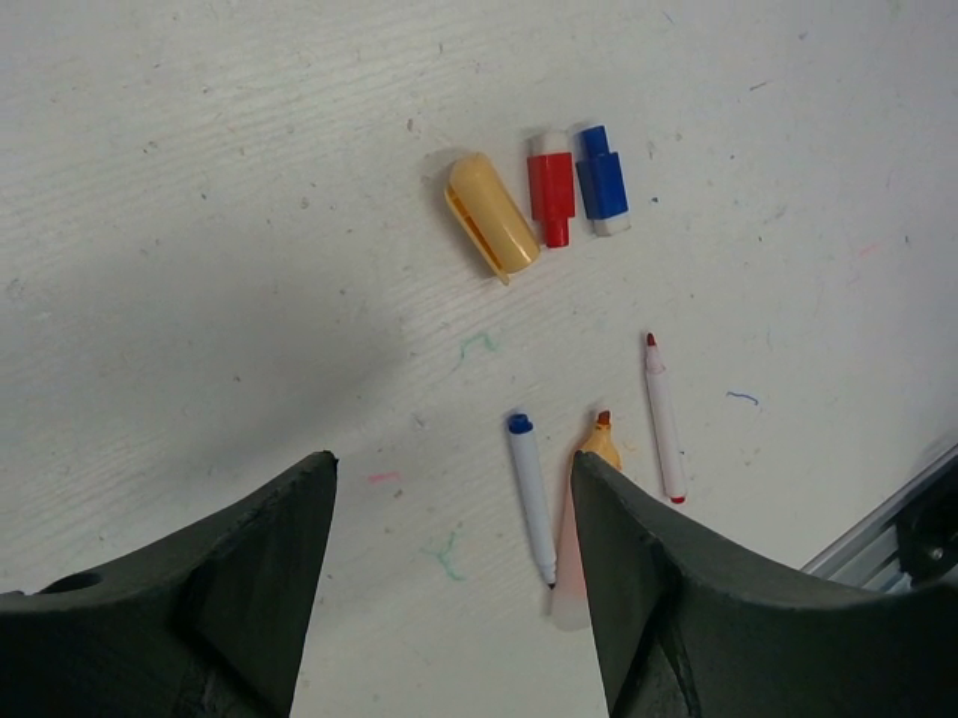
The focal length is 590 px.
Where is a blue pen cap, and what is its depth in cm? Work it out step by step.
Location: (600, 171)
Edges: (590, 127), (611, 233)
Apparent span = sqrt((611 - 590)^2 + (233 - 127)^2) = 108 px
Physical span ≈ 4.1 cm
Depth = focal length * physical span / apparent span = 590 * 4.1 / 108 = 22.4 cm
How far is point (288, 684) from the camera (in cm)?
11.1
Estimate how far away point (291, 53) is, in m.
0.17
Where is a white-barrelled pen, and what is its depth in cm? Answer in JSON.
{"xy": [520, 427], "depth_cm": 23.3}
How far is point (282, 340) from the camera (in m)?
0.19
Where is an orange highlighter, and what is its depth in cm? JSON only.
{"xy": [571, 605], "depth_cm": 26.2}
